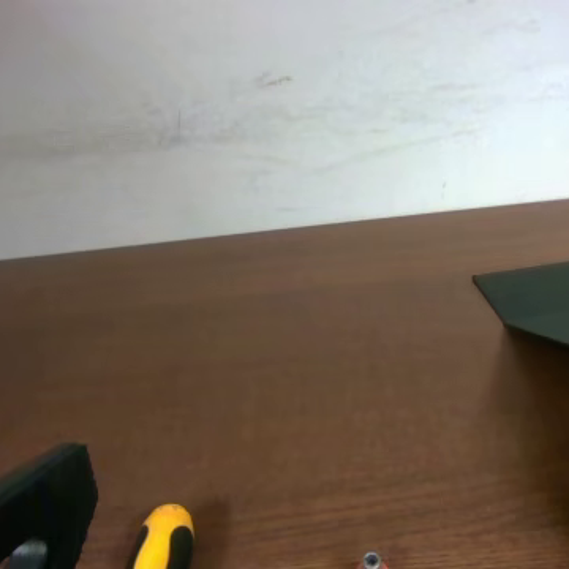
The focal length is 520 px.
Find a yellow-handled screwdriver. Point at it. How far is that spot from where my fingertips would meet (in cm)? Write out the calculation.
Where the fingertips would meet: pixel (335, 467), depth ≈ 9.5 cm
Yellow-handled screwdriver: pixel (165, 546), depth ≈ 23.7 cm
Forward = object depth - fingertip depth = 23.7 - 9.5 = 14.2 cm
Right of the fingertips ≈ -8.1 cm
Down from the fingertips ≈ 8.7 cm
Total distance = √(forward² + right² + down²) = √(14.2² + (-8.1)² + 8.7²) = 18.5 cm
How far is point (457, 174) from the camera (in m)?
0.622
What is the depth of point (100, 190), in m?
0.599
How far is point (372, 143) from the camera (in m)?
0.595
